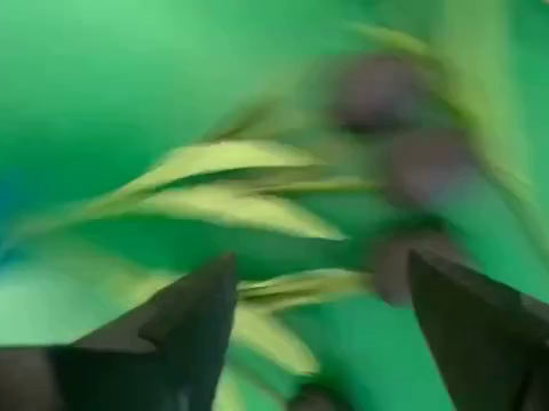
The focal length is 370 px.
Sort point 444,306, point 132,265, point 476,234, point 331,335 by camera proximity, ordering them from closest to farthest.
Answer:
point 444,306 → point 476,234 → point 331,335 → point 132,265

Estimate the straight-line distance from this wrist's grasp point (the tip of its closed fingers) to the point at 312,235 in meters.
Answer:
0.082

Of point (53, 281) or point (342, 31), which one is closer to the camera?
point (342, 31)

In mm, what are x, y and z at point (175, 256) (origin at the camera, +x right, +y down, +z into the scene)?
(-58, 30, 219)

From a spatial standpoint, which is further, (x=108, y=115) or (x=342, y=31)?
(x=108, y=115)

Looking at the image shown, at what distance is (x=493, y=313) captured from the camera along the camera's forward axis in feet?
0.222

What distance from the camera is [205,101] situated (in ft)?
0.692

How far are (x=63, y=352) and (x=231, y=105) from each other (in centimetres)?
18.0

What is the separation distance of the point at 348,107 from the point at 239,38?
0.074m

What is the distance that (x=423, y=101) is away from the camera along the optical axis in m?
0.169

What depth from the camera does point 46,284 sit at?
0.828 feet

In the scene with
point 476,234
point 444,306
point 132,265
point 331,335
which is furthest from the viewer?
point 132,265

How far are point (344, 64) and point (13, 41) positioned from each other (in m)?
0.232

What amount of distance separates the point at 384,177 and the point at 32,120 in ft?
0.768

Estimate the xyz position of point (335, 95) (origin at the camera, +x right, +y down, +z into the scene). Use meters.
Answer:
(0.031, -0.055, 0.184)

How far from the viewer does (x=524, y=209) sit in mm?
161

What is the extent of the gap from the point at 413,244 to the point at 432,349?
8.9 cm

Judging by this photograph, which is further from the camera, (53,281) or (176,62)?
(53,281)

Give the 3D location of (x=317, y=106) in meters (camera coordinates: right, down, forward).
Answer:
(0.022, -0.051, 0.189)

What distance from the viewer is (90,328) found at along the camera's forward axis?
0.241 meters

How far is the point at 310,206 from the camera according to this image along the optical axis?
191 millimetres

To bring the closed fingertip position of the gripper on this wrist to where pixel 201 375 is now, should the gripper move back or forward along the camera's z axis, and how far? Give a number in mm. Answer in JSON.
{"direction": "back", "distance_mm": 25}

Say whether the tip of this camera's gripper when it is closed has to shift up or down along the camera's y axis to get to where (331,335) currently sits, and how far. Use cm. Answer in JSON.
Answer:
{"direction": "down", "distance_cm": 4.9}

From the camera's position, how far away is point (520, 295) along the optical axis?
7.4 centimetres

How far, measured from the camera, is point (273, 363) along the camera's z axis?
0.203 metres

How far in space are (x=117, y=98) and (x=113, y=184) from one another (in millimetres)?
53

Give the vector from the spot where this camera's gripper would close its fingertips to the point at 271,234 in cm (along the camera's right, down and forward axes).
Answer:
(-1.4, -0.2, 8.9)
